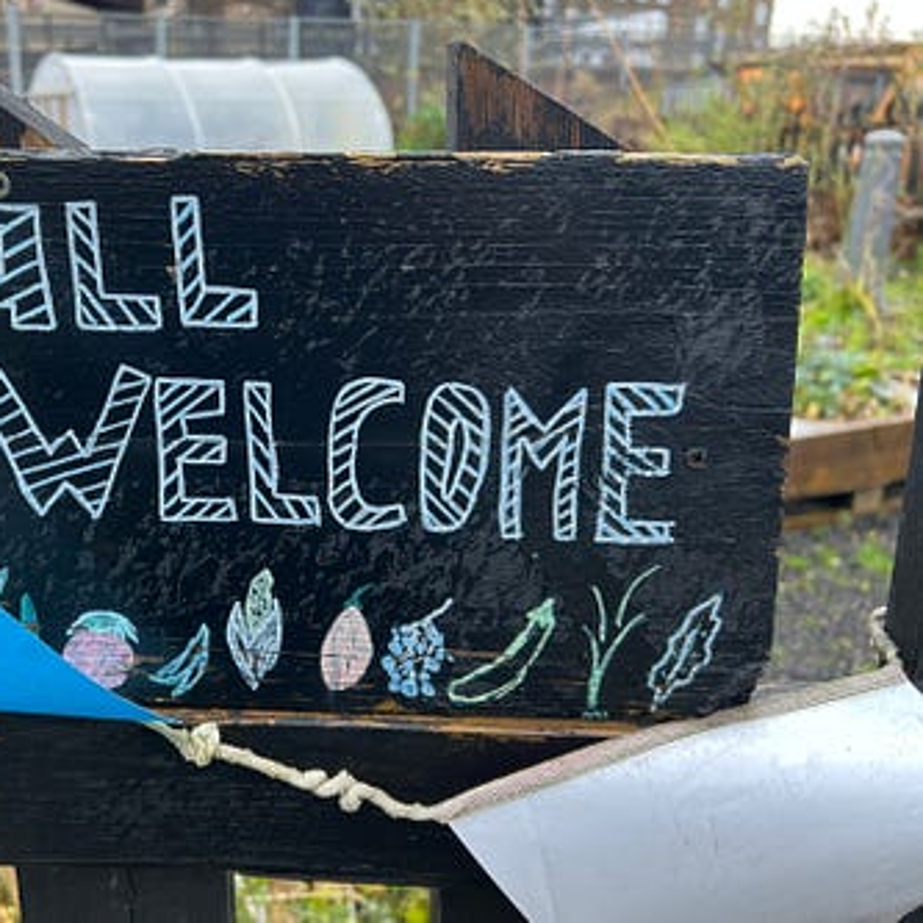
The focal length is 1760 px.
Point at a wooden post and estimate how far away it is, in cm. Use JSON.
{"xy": [508, 112], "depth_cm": 86.8}
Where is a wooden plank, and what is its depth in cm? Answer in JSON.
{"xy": [336, 320], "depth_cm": 72.8}
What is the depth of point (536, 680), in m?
0.768
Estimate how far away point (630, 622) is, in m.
0.758
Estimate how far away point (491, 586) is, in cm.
75.8
